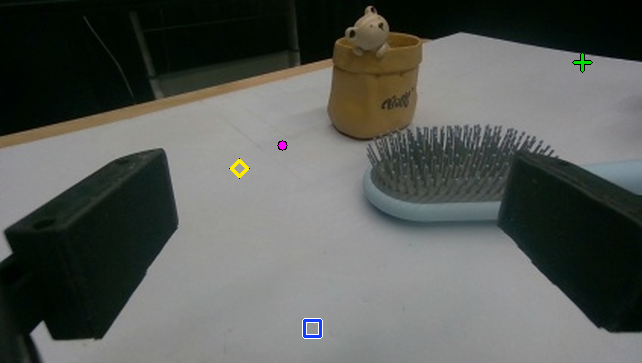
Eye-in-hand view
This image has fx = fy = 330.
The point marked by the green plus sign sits forty-six centimetres from the camera.
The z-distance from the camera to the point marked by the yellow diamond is twenty-seven centimetres.
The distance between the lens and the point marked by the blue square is fifteen centimetres.
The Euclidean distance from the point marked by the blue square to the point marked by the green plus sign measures fifty-four centimetres.
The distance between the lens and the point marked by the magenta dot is thirty centimetres.
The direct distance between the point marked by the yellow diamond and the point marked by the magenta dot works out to five centimetres.
